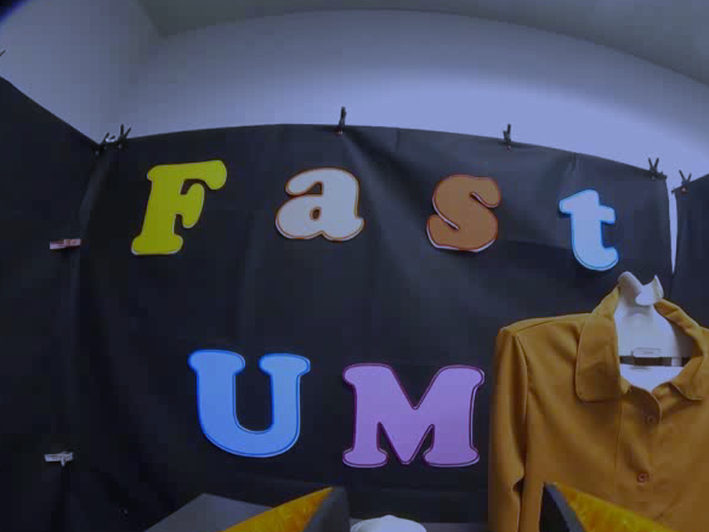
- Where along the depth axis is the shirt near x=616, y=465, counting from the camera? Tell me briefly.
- Approximately 14.3 inches.
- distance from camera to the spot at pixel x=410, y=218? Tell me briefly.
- 43.0 inches, roughly.
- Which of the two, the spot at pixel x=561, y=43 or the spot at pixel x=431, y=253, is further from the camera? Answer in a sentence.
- I'd go with the spot at pixel x=561, y=43.
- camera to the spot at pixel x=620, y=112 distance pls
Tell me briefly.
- About 50.1 inches.
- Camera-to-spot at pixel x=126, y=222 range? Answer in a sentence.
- I'd estimate 42.6 inches.
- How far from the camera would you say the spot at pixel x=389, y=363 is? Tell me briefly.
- About 38.4 inches from the camera.
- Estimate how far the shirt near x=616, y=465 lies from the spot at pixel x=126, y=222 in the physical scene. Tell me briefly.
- Close to 52.9 inches.
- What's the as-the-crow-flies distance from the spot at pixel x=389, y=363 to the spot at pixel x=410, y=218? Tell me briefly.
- Looks like 18.0 inches.
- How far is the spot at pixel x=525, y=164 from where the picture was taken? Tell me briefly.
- Around 45.4 inches.
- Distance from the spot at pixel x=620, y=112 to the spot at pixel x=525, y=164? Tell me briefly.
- Roughly 26.2 inches in a straight line.
